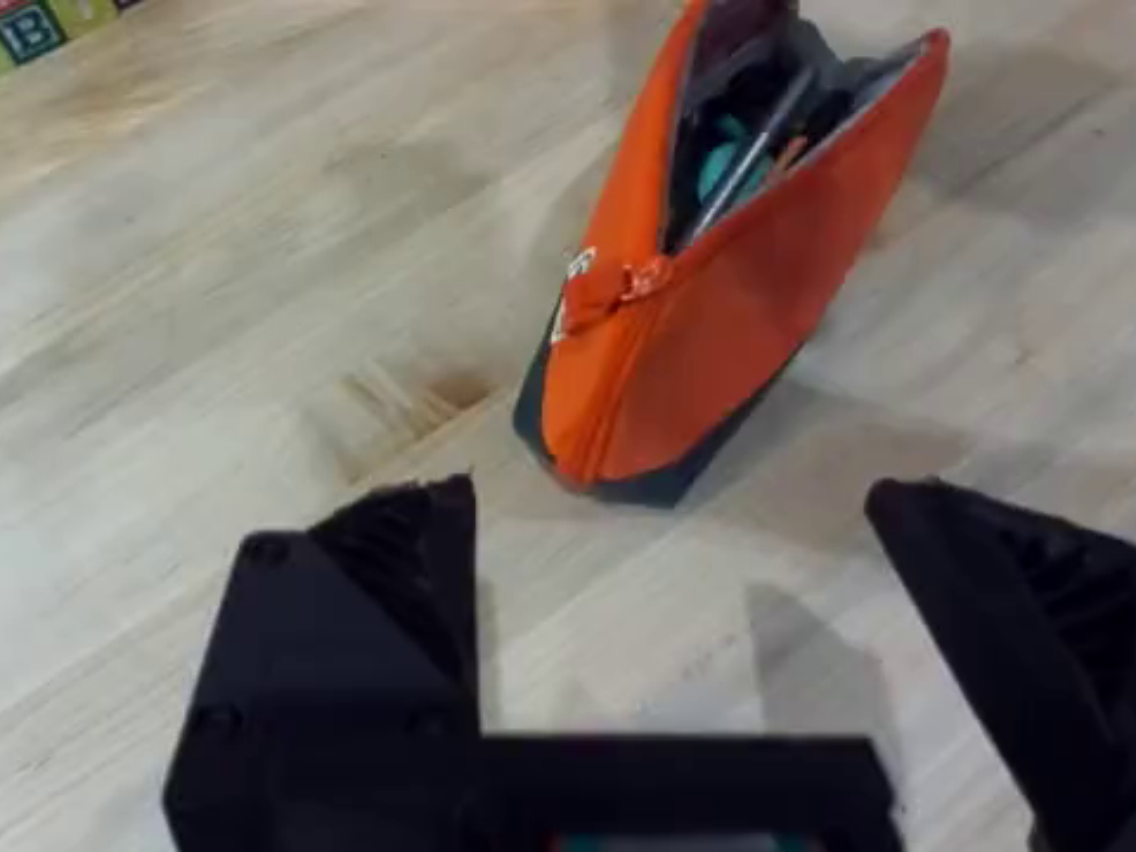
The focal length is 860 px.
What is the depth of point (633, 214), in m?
0.295
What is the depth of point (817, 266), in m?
0.329
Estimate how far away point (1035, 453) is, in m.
0.355
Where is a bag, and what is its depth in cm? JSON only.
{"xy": [734, 282], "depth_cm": 30.6}
